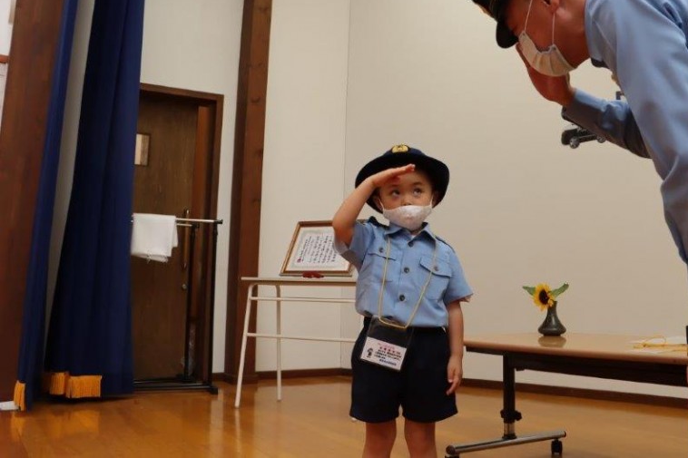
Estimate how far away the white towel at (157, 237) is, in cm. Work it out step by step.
Edges: (154, 213), (154, 261)
True size ≈ 27.9 cm
Size in pixels = 261 − 213 = 48 px
Focal length ≈ 740 px
Distance from the camera = focal length × true size ÷ size in pixels = 740 × 27.9 ÷ 48 = 430.1 cm
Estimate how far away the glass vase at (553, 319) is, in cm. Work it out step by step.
Edges: (554, 300), (554, 337)
True size ≈ 14.6 cm
Size in pixels = 337 − 300 = 37 px
Distance from the camera = focal length × true size ÷ size in pixels = 740 × 14.6 ÷ 37 = 292.0 cm
